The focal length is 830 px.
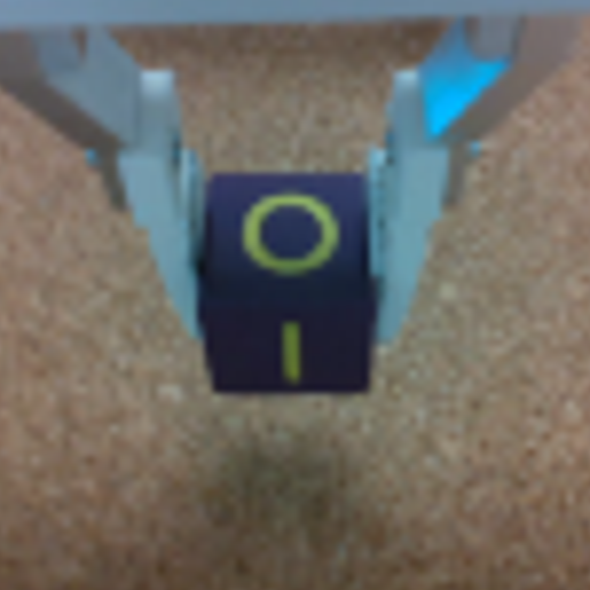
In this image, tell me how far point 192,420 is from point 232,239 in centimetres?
9.2

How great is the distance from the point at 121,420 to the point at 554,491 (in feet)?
0.420

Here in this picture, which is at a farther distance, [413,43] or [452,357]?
[413,43]

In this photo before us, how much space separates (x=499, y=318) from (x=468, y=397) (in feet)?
0.110

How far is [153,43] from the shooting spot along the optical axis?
13.44 inches

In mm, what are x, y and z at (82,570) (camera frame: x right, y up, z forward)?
(-55, -72, 219)

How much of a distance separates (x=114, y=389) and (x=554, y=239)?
0.163 meters

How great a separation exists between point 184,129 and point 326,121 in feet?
0.180

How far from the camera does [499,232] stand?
0.978ft

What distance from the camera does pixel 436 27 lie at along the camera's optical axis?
360mm

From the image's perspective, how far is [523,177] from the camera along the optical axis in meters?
0.315

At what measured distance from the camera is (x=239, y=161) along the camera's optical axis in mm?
308

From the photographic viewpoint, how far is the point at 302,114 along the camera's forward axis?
32.5 centimetres

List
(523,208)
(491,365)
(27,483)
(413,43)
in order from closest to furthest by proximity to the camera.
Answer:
1. (27,483)
2. (491,365)
3. (523,208)
4. (413,43)

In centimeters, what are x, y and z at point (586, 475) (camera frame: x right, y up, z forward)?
(8.6, -5.4, 24.6)

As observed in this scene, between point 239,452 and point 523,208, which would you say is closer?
point 239,452

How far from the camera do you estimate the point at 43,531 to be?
0.736 feet

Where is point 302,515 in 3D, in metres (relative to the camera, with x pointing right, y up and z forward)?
(0.002, -0.062, 0.233)

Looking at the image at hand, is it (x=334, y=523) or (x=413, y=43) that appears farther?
(x=413, y=43)

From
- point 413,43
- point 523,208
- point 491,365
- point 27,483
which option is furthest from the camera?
point 413,43

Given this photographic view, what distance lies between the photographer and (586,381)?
26.5cm

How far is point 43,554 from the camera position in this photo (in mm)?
221

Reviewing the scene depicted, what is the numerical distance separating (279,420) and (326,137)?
12.2 centimetres
